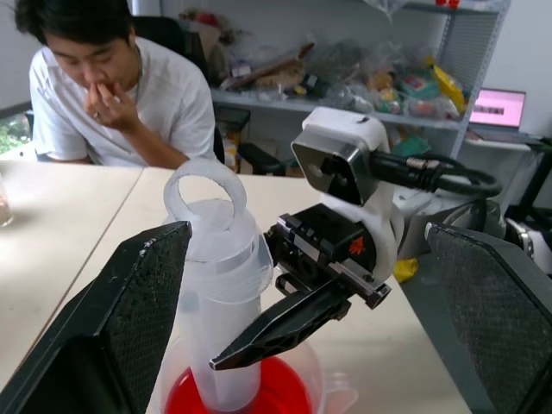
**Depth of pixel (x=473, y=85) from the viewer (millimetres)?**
approximately 1420 millimetres

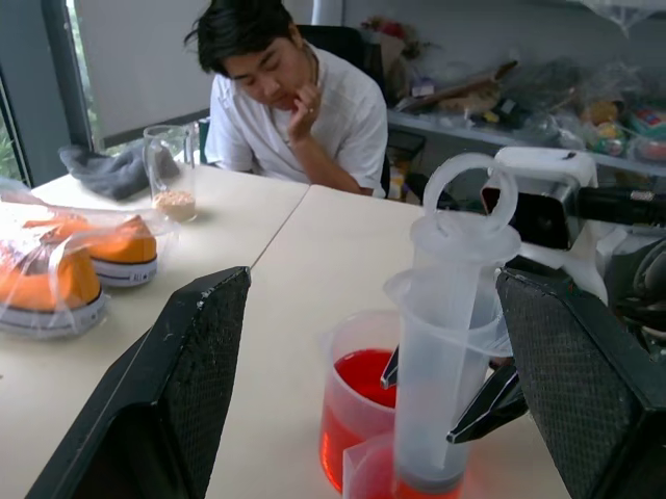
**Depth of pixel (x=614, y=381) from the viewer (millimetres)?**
approximately 60 millimetres

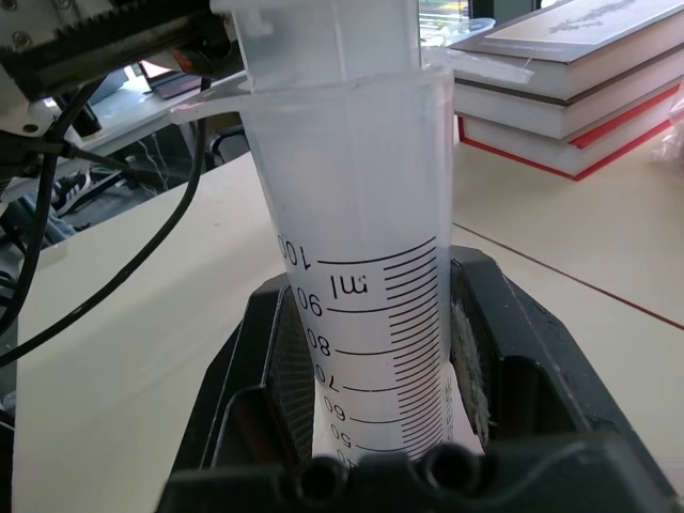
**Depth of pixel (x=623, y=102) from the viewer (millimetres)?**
approximately 380 millimetres

